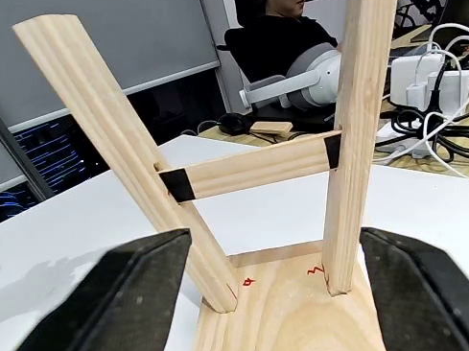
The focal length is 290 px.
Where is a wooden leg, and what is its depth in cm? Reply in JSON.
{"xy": [56, 39], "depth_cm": 12.7}
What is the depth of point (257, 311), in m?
0.231
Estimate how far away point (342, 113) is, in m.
0.172
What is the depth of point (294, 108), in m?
0.662
